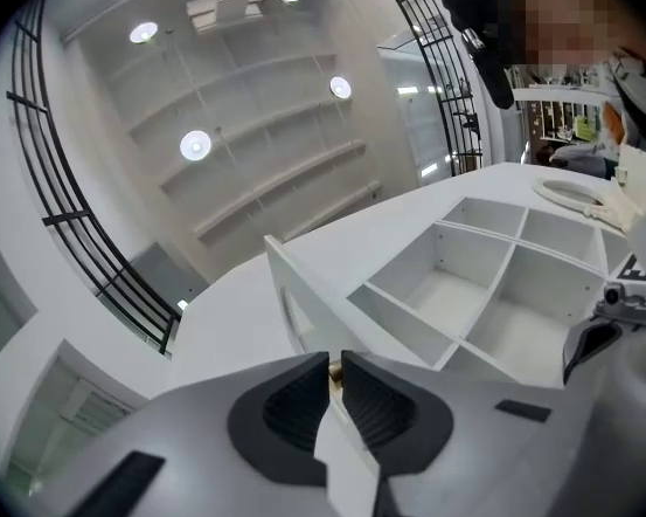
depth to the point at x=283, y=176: 12.8 feet.
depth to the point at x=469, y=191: 3.9 feet.
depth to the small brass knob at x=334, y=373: 0.3 feet.
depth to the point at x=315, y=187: 14.3 feet.
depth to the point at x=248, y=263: 6.2 feet.
